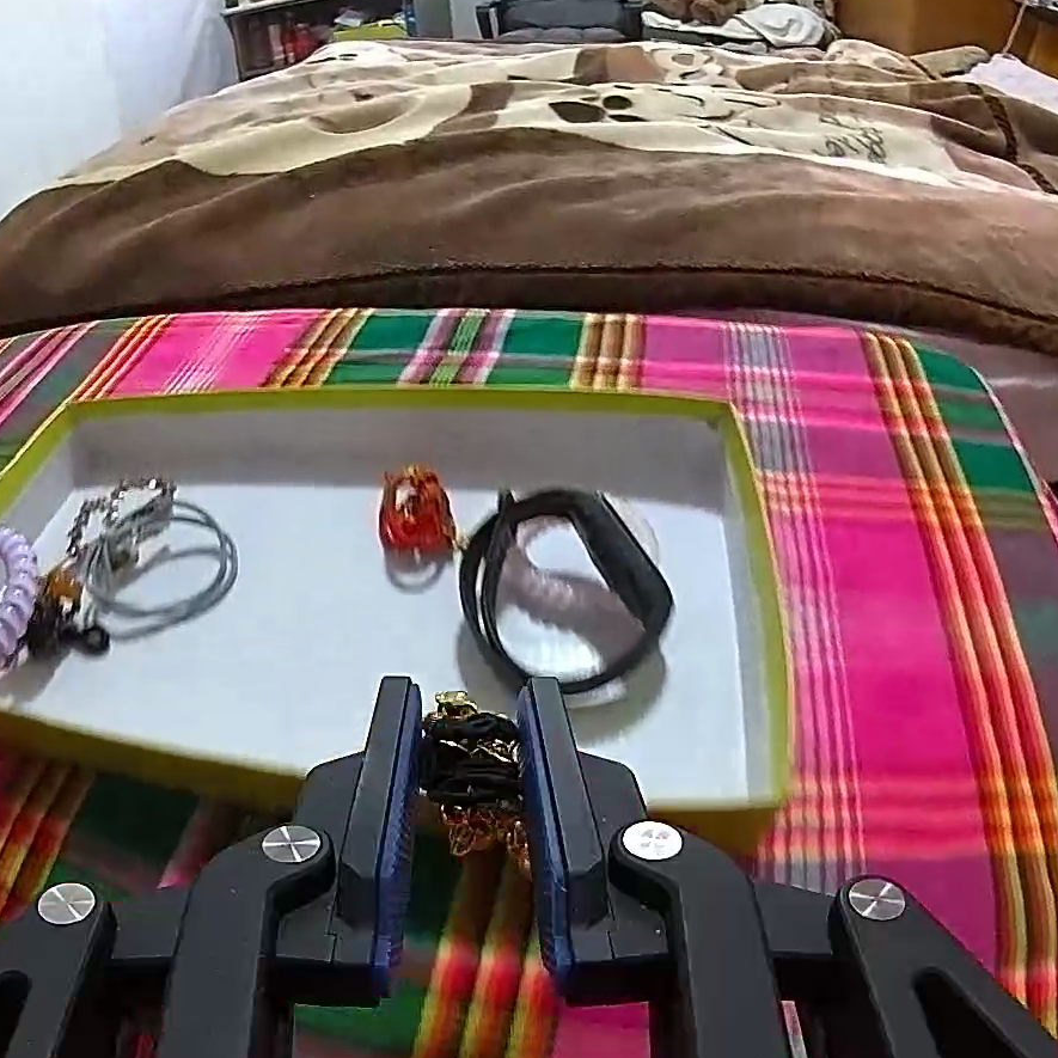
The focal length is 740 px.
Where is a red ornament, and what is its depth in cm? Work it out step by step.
Location: (417, 512)
Edge pixels: (402, 469), (424, 560)
Size in pixels = sqrt((424 - 402)**2 + (560 - 469)**2) = 94 px
Actual size ~ 3.3 cm
Distance = focal length * actual size / size in pixels = 740 * 3.3 / 94 = 26.0 cm
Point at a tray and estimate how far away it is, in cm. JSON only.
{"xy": [762, 578], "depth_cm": 19.5}
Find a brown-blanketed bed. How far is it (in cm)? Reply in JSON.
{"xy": [588, 195], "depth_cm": 66.8}
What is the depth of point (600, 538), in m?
0.210
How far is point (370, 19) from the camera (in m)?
2.206
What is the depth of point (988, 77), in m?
1.168
